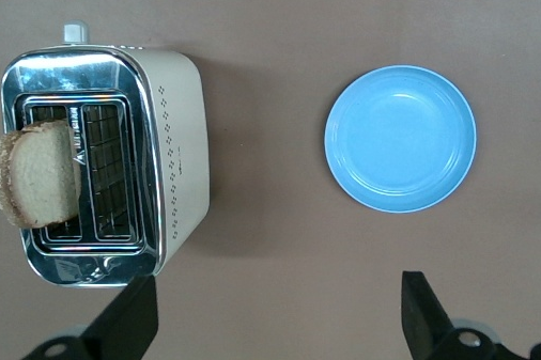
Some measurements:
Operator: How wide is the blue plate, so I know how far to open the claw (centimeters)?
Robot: 19.8 cm
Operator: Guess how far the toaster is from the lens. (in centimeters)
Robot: 39.5 cm
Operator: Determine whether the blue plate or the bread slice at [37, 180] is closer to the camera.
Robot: the bread slice
